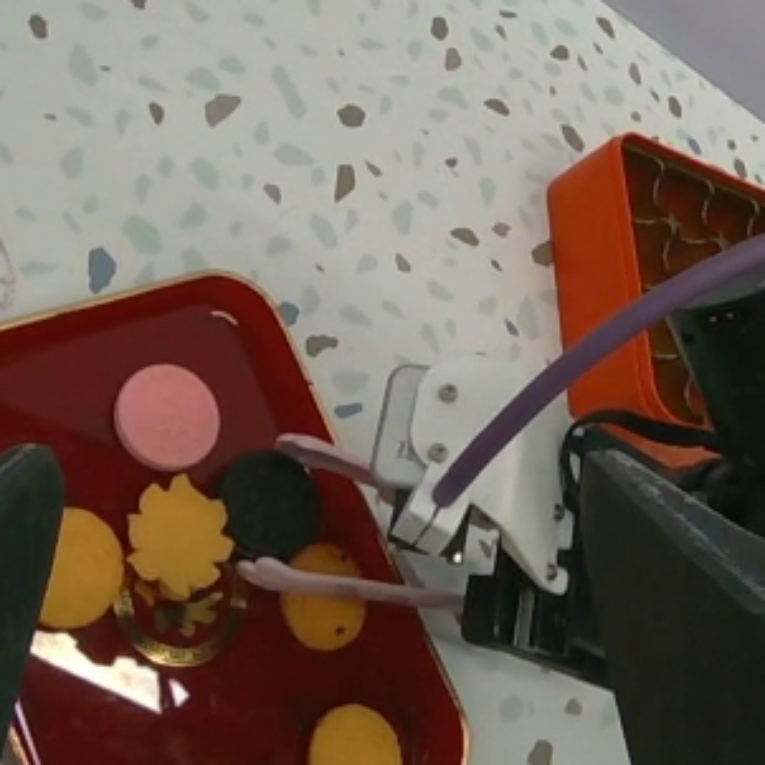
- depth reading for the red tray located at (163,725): 36.1 cm
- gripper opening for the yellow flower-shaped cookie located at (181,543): 3.7 cm
